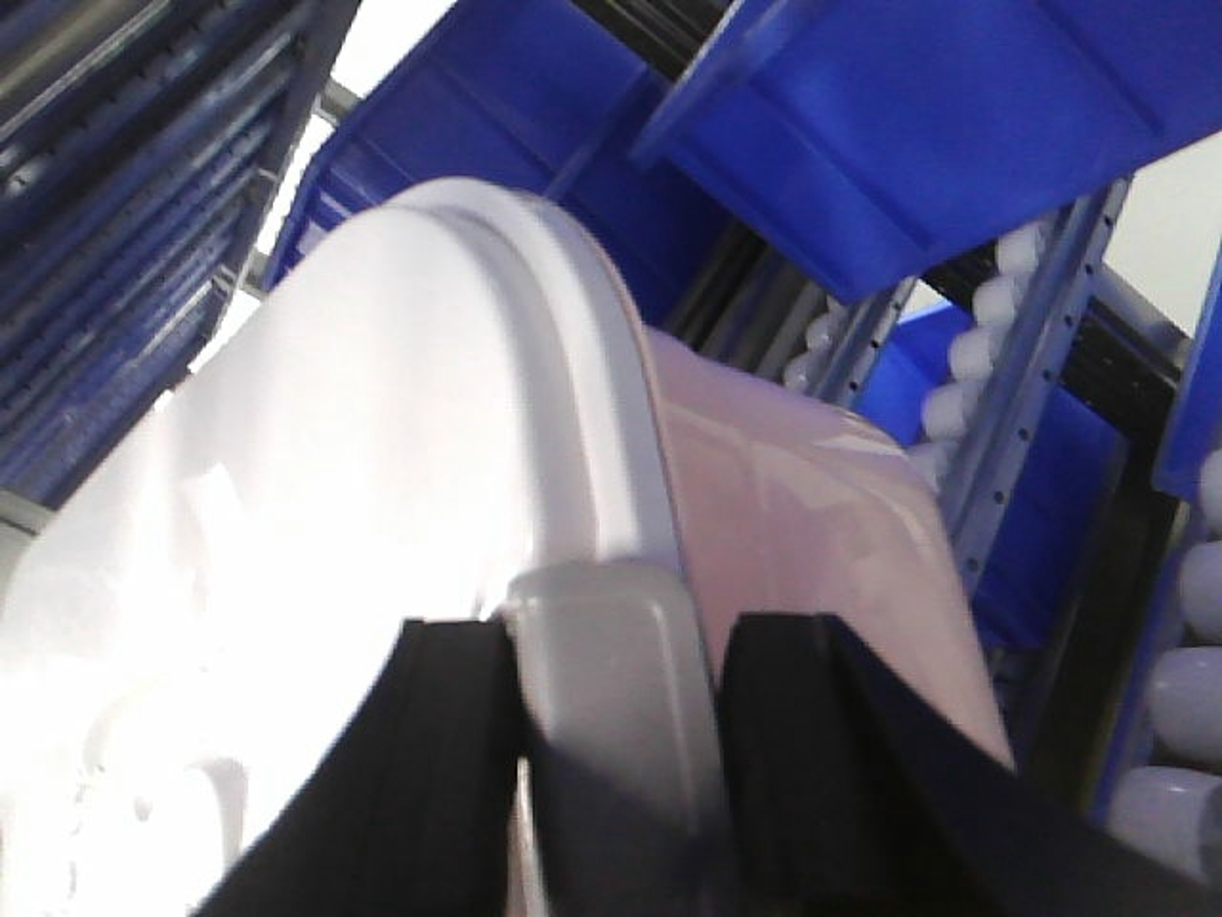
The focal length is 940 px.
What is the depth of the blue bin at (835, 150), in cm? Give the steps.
Physical size ≈ 28.0 cm
Opposite edges: (640, 150), (1173, 150)
Apparent size = 1173 − 640 = 533 px
Distance from the camera = focal length × physical size ÷ apparent size = 940 × 28.0 ÷ 533 = 49.4 cm
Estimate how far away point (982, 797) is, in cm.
7.4
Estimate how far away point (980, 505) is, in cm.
50.6
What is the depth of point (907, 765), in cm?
7.8
